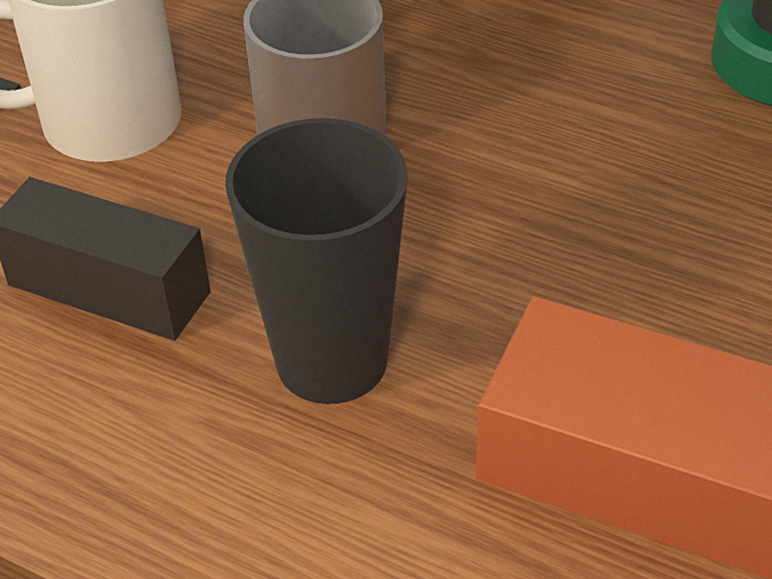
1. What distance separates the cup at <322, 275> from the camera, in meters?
0.546 m
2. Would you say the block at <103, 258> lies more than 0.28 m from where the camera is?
yes
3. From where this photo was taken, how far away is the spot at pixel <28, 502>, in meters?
0.586 m
